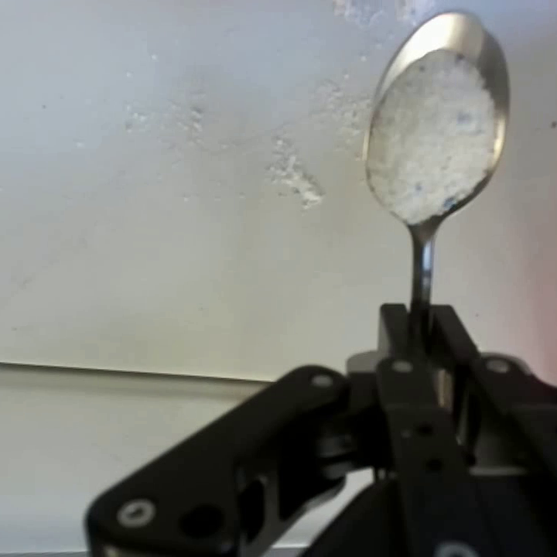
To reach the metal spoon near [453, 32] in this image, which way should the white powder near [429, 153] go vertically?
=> up
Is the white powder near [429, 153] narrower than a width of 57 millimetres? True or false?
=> true
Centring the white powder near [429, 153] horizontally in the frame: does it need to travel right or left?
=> left
